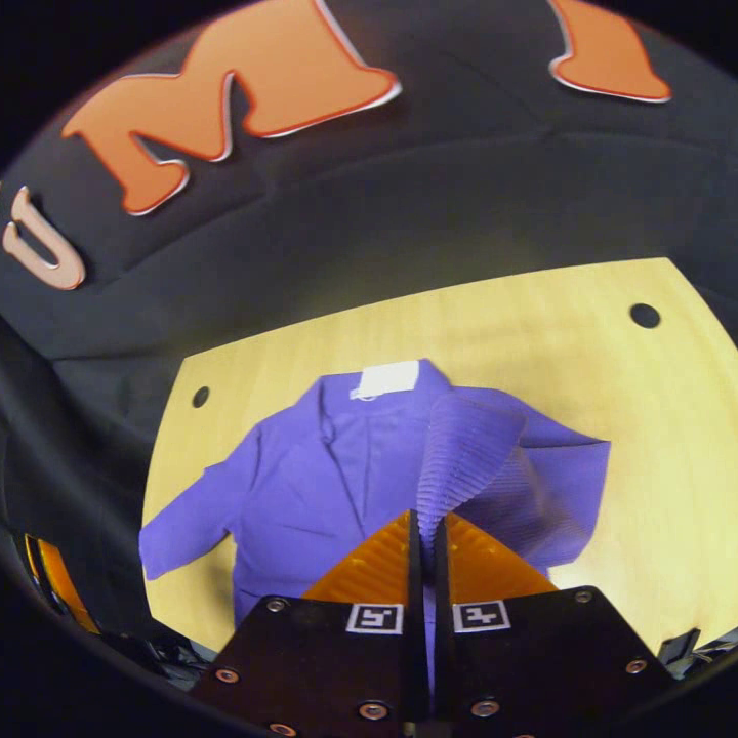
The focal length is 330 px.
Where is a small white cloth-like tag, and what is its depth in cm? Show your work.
Pixel: (385, 379)
Opposite edges: (358, 386), (418, 374)
Apparent size = sqrt((418 - 358)**2 + (386 - 374)**2) = 61 px
Real size ~ 9.2 cm
Distance = focal length * real size / apparent size = 330 * 9.2 / 61 = 49.8 cm
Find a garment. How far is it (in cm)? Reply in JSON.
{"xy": [311, 492], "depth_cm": 38.8}
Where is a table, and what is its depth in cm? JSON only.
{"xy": [682, 451], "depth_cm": 30.0}
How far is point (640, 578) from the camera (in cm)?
23.1
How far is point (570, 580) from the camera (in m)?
0.26
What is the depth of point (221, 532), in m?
0.39
